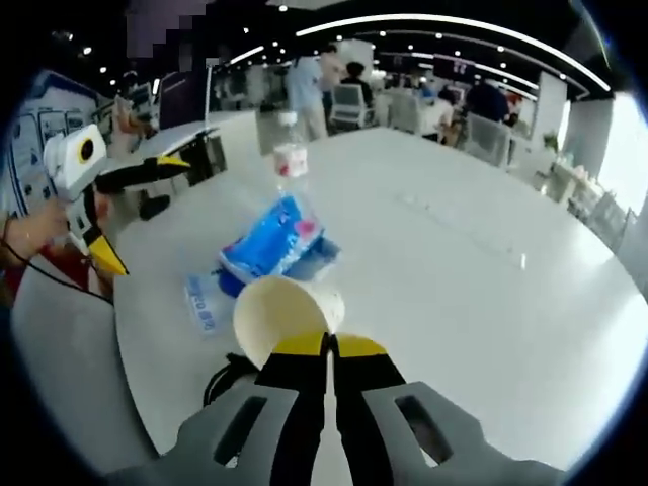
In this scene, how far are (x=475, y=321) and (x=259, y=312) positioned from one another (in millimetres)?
254

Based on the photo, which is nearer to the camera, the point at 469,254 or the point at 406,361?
the point at 406,361

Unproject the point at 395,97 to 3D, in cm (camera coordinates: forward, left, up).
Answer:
(220.7, -85.0, 179.4)

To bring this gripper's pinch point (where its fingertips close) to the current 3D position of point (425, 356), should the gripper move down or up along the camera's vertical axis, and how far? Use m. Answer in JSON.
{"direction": "down", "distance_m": 0.073}

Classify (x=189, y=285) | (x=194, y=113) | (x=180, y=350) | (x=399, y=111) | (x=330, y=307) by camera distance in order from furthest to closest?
(x=399, y=111) → (x=194, y=113) → (x=189, y=285) → (x=180, y=350) → (x=330, y=307)

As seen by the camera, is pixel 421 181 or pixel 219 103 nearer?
pixel 421 181

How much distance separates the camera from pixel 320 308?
120mm

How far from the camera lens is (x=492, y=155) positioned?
1356 millimetres

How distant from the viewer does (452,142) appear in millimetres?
2049

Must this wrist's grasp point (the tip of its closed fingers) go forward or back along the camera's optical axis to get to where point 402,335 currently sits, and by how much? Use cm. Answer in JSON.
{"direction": "forward", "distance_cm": 8.5}

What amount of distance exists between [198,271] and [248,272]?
0.112 meters

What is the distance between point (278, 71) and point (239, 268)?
5675mm

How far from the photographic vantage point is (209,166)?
2.400 ft

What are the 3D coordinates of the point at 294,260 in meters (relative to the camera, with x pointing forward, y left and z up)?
(0.270, 0.043, -0.028)

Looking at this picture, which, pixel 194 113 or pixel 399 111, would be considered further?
pixel 399 111

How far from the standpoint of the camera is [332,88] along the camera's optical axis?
226.5 centimetres

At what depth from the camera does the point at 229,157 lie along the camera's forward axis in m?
1.743

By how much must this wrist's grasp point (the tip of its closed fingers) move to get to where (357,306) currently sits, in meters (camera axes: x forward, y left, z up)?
(0.118, -0.024, -0.025)

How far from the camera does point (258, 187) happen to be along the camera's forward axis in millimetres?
475

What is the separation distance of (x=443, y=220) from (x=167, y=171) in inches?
17.93

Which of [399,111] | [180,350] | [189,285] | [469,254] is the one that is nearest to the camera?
[180,350]

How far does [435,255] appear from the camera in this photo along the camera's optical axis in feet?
0.997

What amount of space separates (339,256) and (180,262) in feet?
0.867

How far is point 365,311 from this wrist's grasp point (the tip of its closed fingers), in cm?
12.0

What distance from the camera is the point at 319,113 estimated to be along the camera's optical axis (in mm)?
2432

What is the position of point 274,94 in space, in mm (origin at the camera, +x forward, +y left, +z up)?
(4347, 1325, 3582)

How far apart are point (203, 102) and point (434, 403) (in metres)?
0.716
